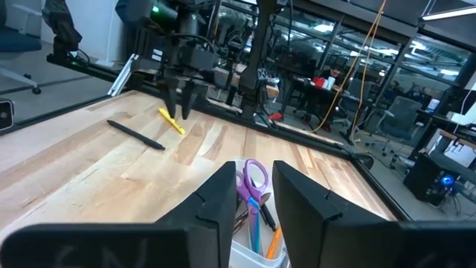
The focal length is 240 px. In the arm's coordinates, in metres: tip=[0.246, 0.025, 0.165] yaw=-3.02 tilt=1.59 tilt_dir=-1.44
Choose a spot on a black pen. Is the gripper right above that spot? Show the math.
Black pen: pixel (135, 134)
Spot straight below the gripper: below the picture
Offset right in the picture ≈ -0.177 m
Offset up in the picture ≈ 0.358 m
Picture right, in the arm's axes = (cos(yaw), sin(yaw)) = (cos(-3.02), sin(-3.02)) = (-0.993, -0.121)
Picture up, in the arm's axes = (-sin(yaw), cos(yaw)) = (0.121, -0.993)
Move = offset right × picture right + offset up × picture up = -0.177 × (-0.993, -0.121) + 0.358 × (0.121, -0.993) = (0.219, -0.334) m
Target = tip + move = (0.246, 0.025) + (0.219, -0.334) = (0.465, -0.309) m
Length of the move = √(0.219² + (-0.334)²) = 0.399 m
Lined up (within 0.02 m)? 0.399 ≥ 0.02, so no
